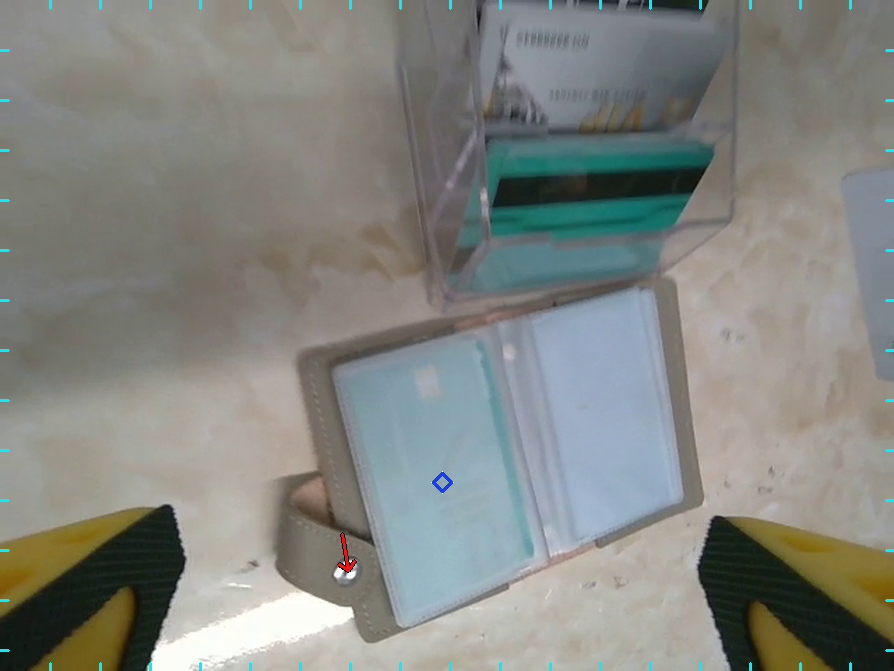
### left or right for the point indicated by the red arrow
Left.

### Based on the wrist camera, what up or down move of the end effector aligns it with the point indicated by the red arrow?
7.7 cm down.

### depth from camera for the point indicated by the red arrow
About 18.2 cm.

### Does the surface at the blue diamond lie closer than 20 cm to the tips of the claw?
Yes.

